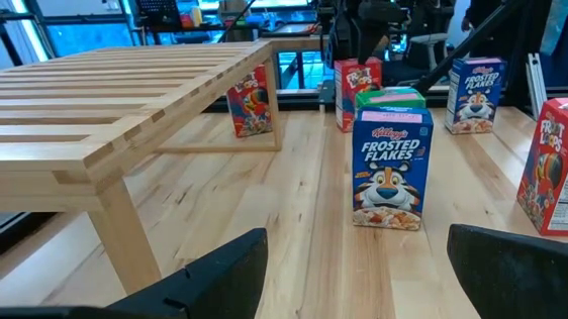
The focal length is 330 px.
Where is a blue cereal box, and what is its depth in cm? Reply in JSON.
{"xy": [394, 129], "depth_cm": 31.3}
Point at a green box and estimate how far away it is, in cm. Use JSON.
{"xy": [400, 97], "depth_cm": 36.5}
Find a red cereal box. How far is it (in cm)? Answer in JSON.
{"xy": [248, 101], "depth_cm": 60.0}
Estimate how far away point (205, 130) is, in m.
0.656
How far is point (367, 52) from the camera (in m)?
0.540
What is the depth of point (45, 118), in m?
0.198
